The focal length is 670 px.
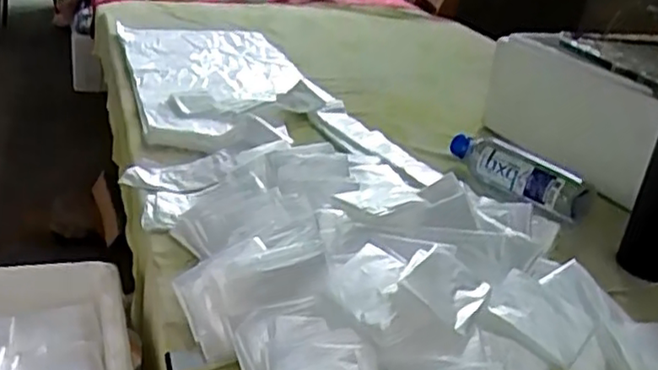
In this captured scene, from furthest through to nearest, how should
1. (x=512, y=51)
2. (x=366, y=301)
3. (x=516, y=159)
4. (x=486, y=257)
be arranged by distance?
(x=512, y=51)
(x=516, y=159)
(x=486, y=257)
(x=366, y=301)

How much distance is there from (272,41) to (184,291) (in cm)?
95.8

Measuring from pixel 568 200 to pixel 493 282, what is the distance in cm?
24.3

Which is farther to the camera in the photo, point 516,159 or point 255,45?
point 255,45

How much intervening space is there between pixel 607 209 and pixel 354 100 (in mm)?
451

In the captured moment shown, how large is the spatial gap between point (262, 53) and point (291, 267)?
2.970 ft

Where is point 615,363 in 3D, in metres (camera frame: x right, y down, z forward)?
(0.240, 0.149, 0.558)

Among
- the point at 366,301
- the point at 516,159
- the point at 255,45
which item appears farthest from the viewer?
the point at 255,45

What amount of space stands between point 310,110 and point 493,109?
29.7cm

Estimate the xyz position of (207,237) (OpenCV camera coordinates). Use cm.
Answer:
(-12.0, 5.2, 66.3)

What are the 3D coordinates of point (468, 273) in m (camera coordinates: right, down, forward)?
(0.126, 0.080, 0.603)

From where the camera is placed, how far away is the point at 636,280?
717 millimetres

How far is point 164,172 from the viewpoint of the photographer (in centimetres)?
83.1

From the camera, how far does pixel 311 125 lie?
106.2 cm

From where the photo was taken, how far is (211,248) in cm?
64.4

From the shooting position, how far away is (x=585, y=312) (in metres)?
0.611

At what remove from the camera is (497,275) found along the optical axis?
0.612 m

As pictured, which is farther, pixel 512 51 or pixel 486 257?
pixel 512 51

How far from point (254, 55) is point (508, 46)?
590 millimetres

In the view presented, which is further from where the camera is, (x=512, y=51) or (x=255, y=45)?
(x=255, y=45)

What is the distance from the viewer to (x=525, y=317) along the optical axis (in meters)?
0.581

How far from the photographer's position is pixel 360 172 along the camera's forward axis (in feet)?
2.614

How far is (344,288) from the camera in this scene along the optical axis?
55.7 cm
